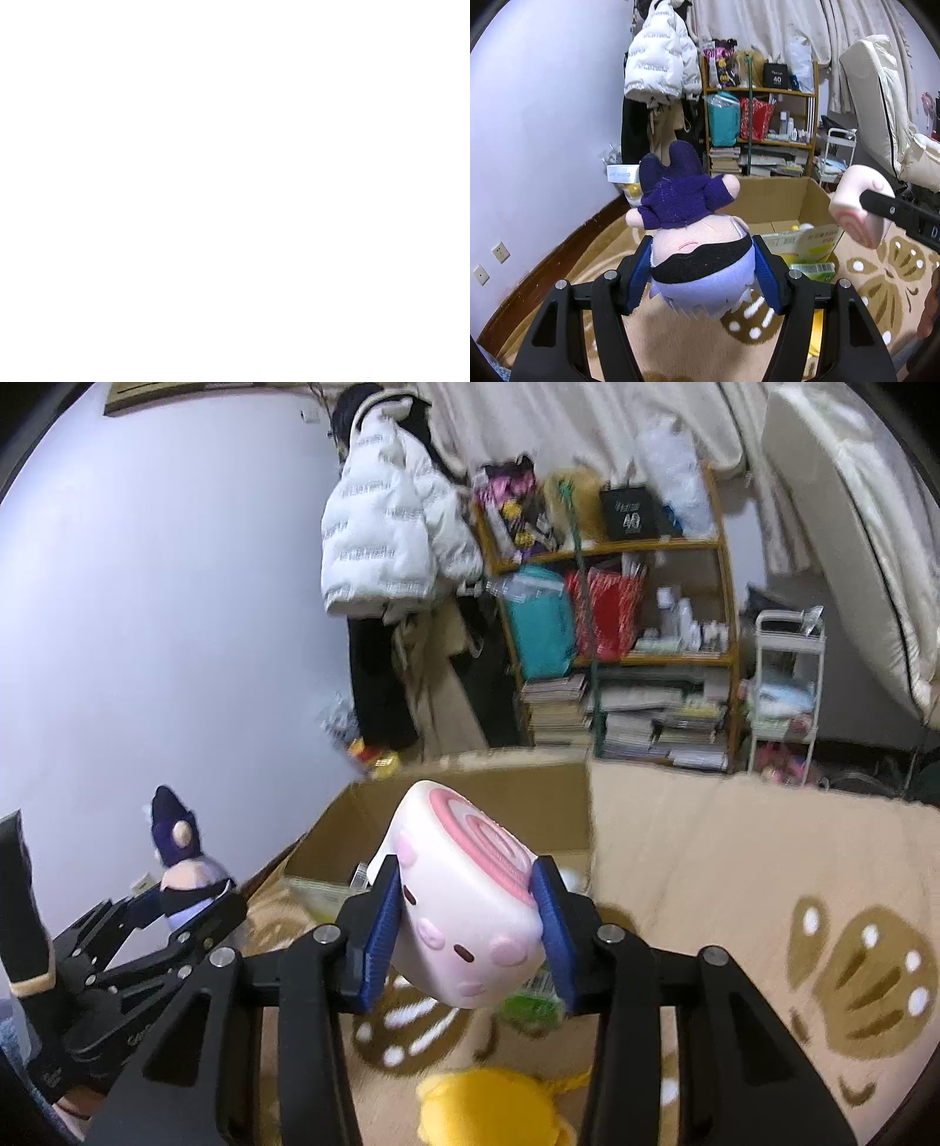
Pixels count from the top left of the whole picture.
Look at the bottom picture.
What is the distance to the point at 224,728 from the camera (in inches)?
38.09

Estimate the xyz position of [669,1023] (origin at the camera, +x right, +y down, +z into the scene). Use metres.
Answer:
(0.142, 0.178, 0.181)

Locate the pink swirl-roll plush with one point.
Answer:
(470,906)

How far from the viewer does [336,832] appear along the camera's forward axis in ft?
1.136

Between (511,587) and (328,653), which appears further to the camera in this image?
(328,653)

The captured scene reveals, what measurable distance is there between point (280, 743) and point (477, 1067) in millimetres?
1172

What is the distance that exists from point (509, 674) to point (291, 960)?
47.97 inches

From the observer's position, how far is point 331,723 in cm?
116.5

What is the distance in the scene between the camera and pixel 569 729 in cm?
113.1

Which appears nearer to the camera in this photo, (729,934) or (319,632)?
(729,934)

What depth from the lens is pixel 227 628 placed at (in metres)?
0.914

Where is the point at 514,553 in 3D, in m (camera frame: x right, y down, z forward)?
(0.138, -0.643, 0.921)

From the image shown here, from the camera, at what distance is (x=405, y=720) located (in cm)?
116.5

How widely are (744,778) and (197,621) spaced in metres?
1.384

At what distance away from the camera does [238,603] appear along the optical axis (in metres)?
0.923

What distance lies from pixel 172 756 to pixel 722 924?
4.219 ft

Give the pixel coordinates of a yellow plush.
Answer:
(494, 1110)

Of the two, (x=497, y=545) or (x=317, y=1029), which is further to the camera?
(x=497, y=545)

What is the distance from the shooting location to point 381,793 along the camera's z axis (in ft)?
1.236
